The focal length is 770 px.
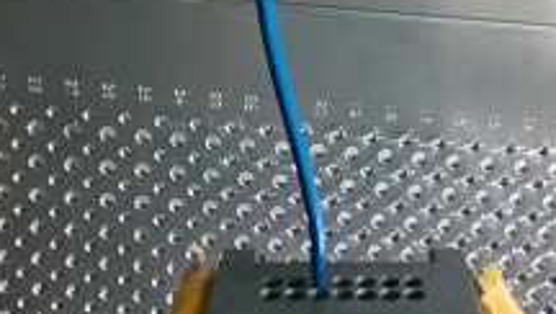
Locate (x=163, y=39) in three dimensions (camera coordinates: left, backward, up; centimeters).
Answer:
(6.3, -43.4, 6.4)

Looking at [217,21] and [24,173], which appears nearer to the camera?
[217,21]

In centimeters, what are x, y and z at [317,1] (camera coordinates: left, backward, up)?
(-2.2, -42.4, 8.4)

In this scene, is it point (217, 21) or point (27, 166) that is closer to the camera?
point (217, 21)

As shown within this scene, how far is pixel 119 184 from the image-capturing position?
0.460m

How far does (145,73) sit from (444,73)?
16.7cm

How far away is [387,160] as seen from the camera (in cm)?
44.7

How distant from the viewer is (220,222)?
1.514 ft

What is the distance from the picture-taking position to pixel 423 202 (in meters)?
0.451

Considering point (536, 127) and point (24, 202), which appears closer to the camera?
point (536, 127)

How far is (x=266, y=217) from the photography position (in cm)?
45.9

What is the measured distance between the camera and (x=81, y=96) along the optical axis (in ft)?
1.462

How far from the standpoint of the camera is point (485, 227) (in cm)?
45.4

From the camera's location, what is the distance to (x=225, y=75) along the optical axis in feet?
1.436

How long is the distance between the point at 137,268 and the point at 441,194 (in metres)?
0.188

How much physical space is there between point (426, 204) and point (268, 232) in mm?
95

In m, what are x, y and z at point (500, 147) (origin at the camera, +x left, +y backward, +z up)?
(-0.128, -0.440, 0.005)

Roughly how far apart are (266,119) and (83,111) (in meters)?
0.103

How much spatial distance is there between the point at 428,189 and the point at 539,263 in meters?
0.085

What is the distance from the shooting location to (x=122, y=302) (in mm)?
479

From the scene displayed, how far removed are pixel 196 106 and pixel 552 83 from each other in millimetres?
200
